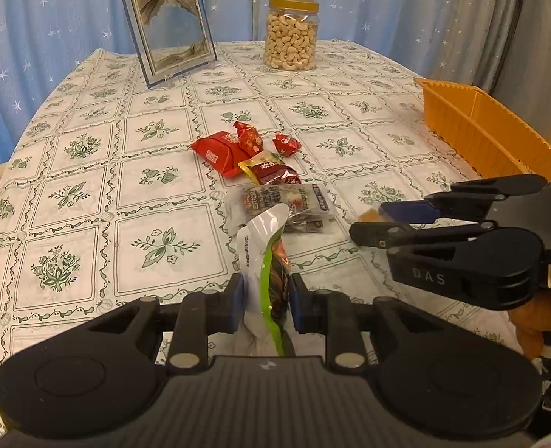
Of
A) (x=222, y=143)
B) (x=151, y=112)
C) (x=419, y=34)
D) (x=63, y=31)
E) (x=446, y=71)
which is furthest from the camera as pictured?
(x=446, y=71)

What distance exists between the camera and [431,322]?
0.075 meters

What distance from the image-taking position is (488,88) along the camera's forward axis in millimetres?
983

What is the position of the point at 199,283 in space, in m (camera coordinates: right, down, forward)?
(-0.053, 0.042, 0.189)

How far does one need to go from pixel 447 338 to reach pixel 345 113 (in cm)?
36.3

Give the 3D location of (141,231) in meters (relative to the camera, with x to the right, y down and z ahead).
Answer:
(-0.109, 0.007, 0.212)

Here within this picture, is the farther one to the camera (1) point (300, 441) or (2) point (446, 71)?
(2) point (446, 71)

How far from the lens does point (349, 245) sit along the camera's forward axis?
0.726ft

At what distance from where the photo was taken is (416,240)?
14.9 cm

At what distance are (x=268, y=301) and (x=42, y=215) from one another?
0.243 meters

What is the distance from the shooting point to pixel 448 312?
0.604 ft

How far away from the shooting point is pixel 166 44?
0.363 m

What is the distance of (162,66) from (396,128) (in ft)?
1.215

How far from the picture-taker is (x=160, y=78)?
0.378m

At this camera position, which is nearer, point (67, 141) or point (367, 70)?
point (67, 141)

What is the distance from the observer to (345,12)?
666 mm

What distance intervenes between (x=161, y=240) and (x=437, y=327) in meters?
0.195

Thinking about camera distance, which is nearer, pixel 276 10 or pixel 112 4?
pixel 276 10

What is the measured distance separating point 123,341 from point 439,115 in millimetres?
434

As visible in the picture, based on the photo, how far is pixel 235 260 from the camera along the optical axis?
204mm

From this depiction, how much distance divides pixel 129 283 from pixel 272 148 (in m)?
0.201

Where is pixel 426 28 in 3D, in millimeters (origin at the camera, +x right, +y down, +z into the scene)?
(557, -695, 729)

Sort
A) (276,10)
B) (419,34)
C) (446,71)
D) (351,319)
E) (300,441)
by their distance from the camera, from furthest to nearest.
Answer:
(446,71)
(419,34)
(276,10)
(351,319)
(300,441)
